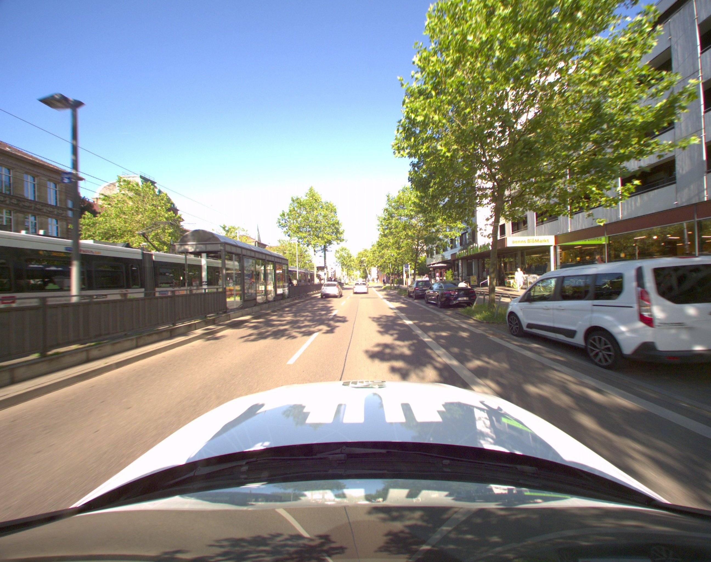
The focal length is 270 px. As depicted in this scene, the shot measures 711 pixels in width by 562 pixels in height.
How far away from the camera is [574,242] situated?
61.1ft

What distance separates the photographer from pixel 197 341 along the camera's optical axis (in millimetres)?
6876

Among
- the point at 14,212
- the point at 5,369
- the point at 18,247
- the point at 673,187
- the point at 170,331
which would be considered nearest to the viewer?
the point at 5,369

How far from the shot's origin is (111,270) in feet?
49.1

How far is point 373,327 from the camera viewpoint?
8657 mm

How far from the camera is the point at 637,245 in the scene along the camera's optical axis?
67.4ft

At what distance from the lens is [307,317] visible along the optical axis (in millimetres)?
11348

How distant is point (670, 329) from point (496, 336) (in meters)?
3.53

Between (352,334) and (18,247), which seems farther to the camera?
(18,247)

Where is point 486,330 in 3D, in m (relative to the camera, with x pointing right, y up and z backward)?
(3.81, -1.53, -8.04)

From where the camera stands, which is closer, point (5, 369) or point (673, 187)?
point (5, 369)

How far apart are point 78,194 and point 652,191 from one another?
23.5 meters

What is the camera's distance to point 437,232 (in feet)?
81.5

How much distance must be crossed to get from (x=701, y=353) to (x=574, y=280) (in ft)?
6.28

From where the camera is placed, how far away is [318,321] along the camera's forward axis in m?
10.1

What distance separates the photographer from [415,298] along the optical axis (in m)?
20.9

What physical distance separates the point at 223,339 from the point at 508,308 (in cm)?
792

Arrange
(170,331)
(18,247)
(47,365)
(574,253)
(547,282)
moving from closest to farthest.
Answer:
(47,365) → (547,282) → (170,331) → (18,247) → (574,253)

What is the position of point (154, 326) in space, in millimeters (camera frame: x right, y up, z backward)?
(-4954, -1113, -6412)

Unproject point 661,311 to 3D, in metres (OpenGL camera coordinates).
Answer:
(4.44, -0.47, -3.92)

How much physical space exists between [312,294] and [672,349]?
23.0 metres

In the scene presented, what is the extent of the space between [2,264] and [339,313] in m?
12.2

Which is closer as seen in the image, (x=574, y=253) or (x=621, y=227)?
(x=621, y=227)
